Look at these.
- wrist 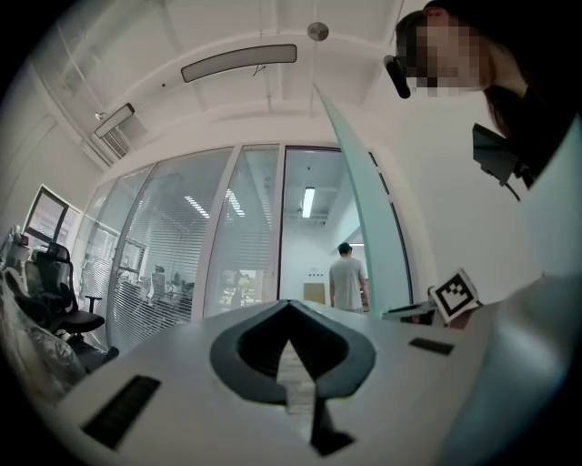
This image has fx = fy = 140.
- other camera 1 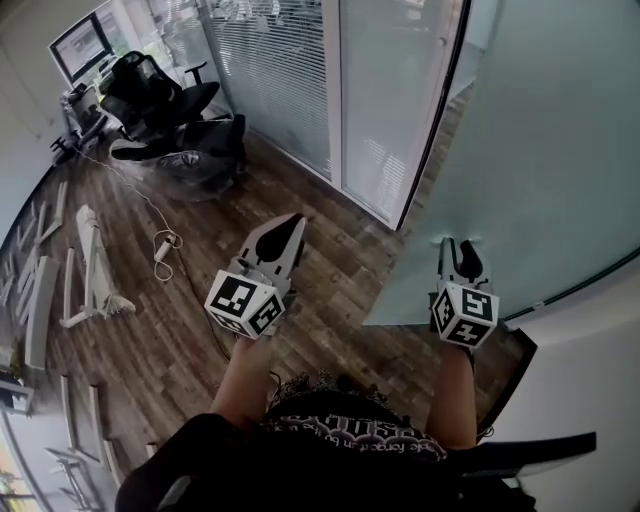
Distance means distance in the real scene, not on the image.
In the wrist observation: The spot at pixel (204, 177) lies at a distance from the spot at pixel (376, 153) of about 68.5 in.
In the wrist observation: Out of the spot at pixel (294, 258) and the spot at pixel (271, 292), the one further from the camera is the spot at pixel (294, 258).
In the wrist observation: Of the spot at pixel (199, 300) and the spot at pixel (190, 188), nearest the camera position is the spot at pixel (199, 300).
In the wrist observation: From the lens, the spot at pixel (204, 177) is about 42.8 in away.
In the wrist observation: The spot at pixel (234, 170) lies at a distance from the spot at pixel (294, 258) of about 147.7 in.
